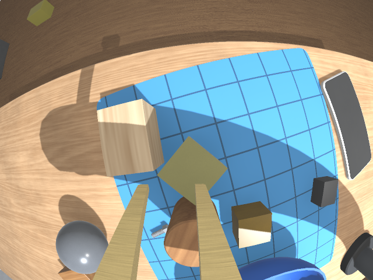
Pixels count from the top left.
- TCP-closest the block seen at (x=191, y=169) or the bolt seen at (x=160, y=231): The block.
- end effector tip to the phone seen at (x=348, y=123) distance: 0.233 meters.
